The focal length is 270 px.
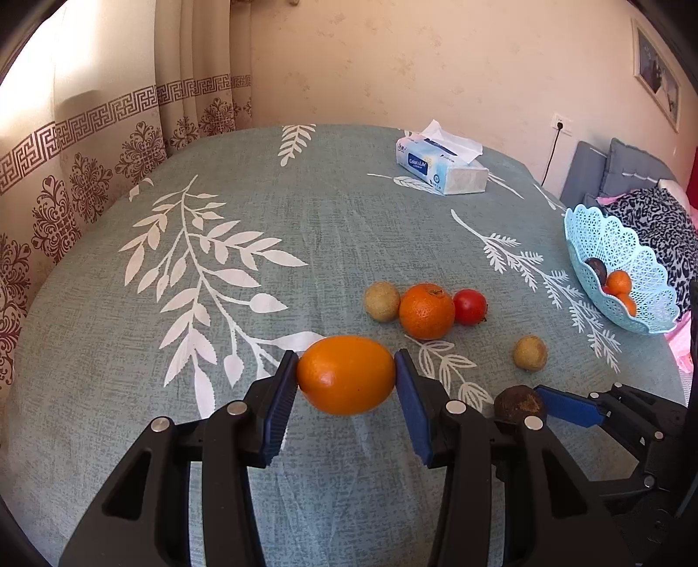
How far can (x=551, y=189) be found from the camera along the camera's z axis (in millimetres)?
1150

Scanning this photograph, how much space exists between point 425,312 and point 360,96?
1.079 m

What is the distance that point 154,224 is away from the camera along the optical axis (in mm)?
247

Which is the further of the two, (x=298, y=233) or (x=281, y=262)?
(x=298, y=233)

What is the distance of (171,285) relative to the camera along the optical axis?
19.8 cm

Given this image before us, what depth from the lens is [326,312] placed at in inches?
7.55

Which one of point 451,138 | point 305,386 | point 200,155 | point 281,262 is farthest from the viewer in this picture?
point 200,155

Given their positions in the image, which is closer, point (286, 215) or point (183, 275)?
point (183, 275)

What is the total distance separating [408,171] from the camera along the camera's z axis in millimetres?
385

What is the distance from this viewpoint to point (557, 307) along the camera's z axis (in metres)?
0.205

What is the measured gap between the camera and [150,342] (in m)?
0.158

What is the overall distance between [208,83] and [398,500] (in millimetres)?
890

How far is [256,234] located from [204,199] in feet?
0.376

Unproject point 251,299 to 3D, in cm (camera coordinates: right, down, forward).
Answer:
(-7.1, 0.9, 19.5)

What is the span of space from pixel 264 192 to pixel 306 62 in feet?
2.973

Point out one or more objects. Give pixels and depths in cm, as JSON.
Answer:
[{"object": "tablecloth", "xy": [262, 210], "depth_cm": 27.7}, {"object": "smooth orange", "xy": [346, 374], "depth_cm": 10.2}]

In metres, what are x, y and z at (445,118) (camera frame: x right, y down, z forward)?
(0.436, -0.741, 0.946)

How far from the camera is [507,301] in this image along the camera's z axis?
0.683 feet
